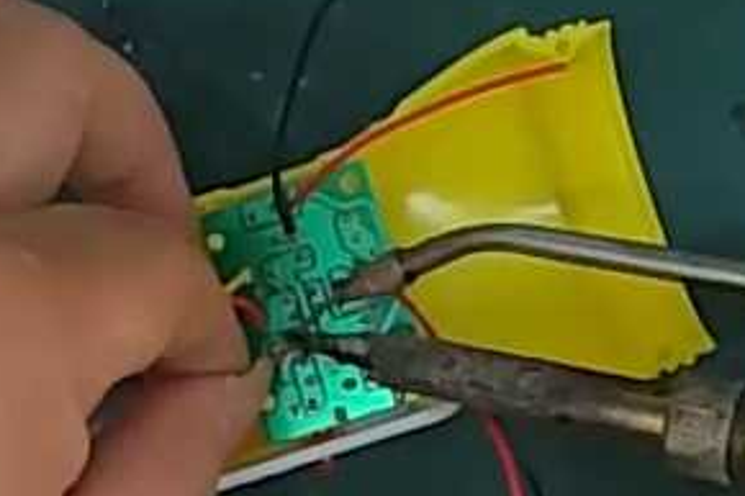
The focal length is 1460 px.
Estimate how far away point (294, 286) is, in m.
0.203
